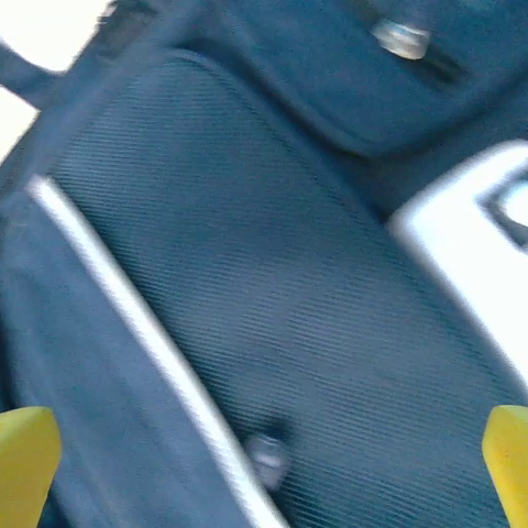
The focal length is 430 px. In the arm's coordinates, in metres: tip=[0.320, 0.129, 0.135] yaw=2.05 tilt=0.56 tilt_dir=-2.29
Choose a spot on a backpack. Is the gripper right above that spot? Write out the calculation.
Backpack: at (182, 275)
Going straight down, the gripper lands at: (310, 367)
Error right in the picture ≈ -0.055 m
Error up in the picture ≈ 0.037 m
Picture right, in the arm's axes = (cos(yaw), sin(yaw)) = (cos(2.05), sin(2.05)) = (-0.461, 0.887)
Picture up, in the arm's axes = (-sin(yaw), cos(yaw)) = (-0.887, -0.461)
Move = error right × picture right + error up × picture up = -0.055 × (-0.461, 0.887) + 0.037 × (-0.887, -0.461) = (-0.007, -0.066) m
Goal = tip + move = (0.320, 0.129) + (-0.007, -0.066) = (0.313, 0.063) m
Length of the move = √((-0.007)² + (-0.066)²) = 0.066 m
Lined up (within 0.02 m)? 0.066 ≥ 0.02, so no
